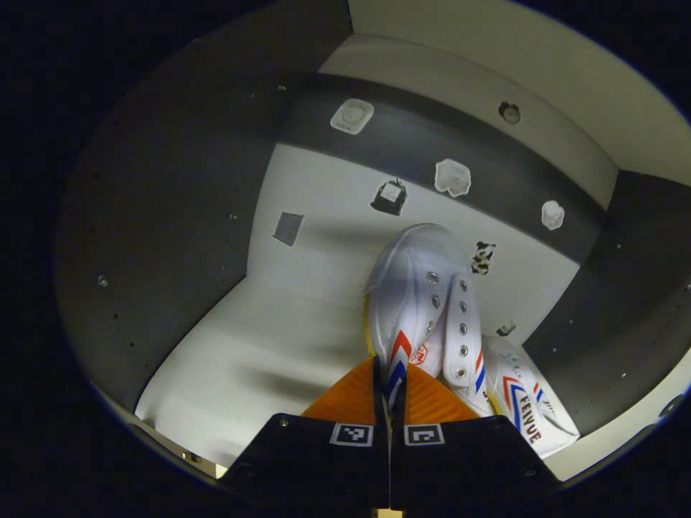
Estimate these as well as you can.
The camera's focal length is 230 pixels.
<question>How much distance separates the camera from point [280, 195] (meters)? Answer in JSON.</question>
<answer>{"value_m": 0.256}</answer>
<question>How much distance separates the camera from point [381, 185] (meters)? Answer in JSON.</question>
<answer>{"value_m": 0.235}</answer>
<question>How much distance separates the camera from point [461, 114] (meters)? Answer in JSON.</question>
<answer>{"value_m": 0.183}</answer>
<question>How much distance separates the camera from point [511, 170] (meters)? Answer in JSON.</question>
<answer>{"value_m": 0.198}</answer>
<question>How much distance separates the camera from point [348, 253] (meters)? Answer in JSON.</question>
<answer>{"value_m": 0.274}</answer>
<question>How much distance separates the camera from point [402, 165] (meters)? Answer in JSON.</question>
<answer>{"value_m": 0.222}</answer>
